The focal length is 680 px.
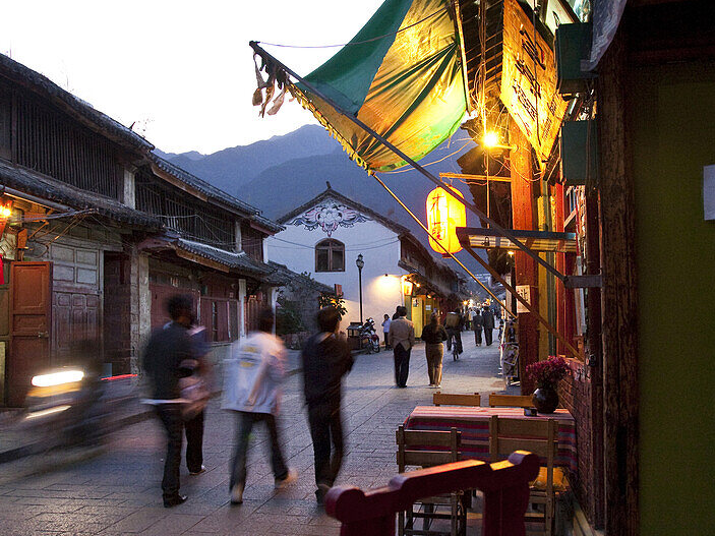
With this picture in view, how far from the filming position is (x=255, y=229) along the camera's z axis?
29.1 metres

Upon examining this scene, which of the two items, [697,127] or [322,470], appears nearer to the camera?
[697,127]

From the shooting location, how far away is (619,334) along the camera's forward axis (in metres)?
3.36

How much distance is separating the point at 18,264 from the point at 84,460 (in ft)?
18.3

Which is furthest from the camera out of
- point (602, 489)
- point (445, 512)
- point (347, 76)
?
point (445, 512)

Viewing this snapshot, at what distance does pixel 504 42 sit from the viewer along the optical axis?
648 centimetres

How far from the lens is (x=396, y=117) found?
6.48m

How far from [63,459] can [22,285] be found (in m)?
5.44

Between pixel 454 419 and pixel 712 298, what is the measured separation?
256 centimetres

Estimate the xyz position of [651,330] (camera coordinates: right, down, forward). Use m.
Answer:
(1.48, 0.31, 3.39)

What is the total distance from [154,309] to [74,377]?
35.6ft

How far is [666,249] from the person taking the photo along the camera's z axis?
3405mm

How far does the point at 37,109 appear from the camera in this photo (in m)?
13.7

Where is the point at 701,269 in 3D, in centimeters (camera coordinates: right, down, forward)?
(172, 1, 337)

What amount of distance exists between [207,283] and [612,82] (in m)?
20.7

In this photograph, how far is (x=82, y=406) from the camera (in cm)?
731

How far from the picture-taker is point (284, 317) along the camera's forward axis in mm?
31209

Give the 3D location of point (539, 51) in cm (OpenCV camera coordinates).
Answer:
(146, -173, 549)

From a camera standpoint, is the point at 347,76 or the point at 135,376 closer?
the point at 347,76

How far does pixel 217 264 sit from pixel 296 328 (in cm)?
1134

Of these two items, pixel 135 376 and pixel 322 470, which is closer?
pixel 322 470

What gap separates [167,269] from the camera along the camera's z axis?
19304 mm

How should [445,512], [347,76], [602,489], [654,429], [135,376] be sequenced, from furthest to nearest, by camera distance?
[135,376]
[445,512]
[347,76]
[602,489]
[654,429]
